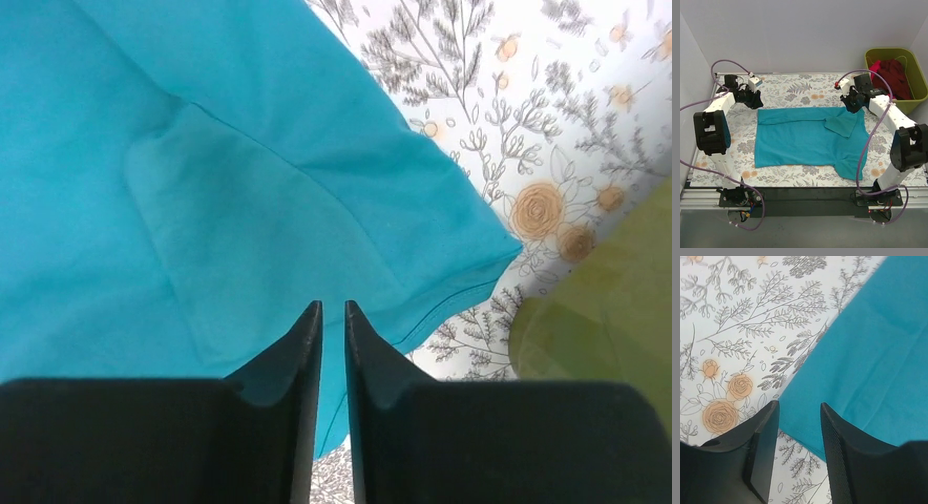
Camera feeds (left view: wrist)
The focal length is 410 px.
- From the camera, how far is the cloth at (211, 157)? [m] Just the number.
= 0.235
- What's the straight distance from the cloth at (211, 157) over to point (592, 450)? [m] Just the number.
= 0.235
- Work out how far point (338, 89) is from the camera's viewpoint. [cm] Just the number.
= 23.8
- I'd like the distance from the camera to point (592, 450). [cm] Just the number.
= 3.0
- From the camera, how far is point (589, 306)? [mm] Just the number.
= 239
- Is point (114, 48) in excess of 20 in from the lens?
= No.
